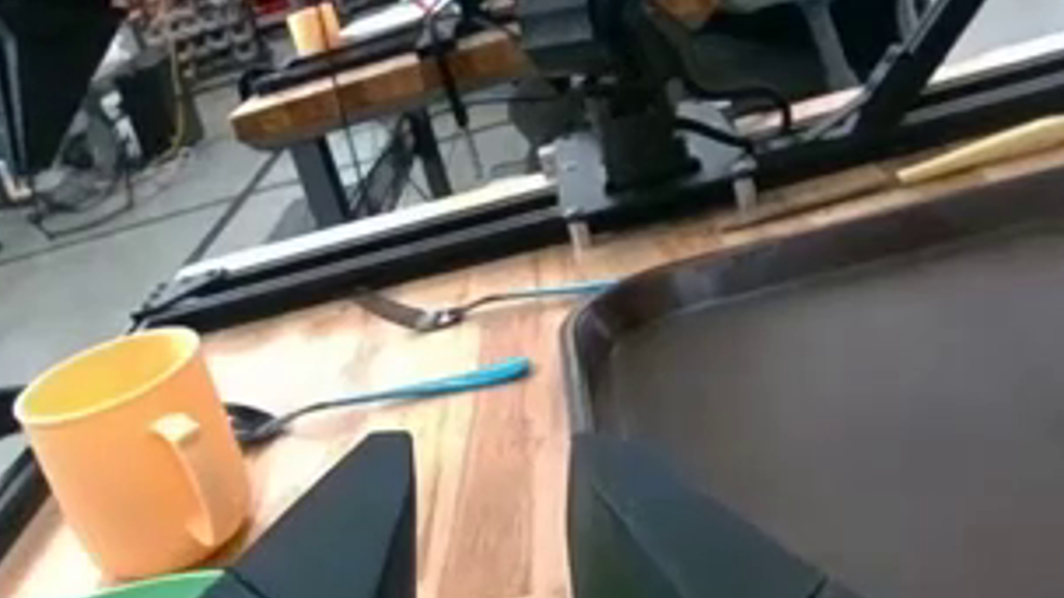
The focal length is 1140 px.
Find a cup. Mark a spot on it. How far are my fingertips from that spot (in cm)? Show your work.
Where the fingertips would meet: at (508, 495), depth: about 11.0 cm
Cup: at (120, 410), depth: about 47.6 cm
Ahead = object depth - fingertip depth = 47.6 - 11.0 = 36.6 cm
Right of the fingertips: about -12.8 cm
Down from the fingertips: about 2.8 cm
Straight-line distance = sqrt(ahead^2 + right^2 + down^2) = sqrt(36.6^2 + (-12.8)^2 + 2.8^2) = 38.9 cm
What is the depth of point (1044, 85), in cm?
68.9
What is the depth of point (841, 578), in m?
0.37
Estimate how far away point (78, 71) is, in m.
0.48
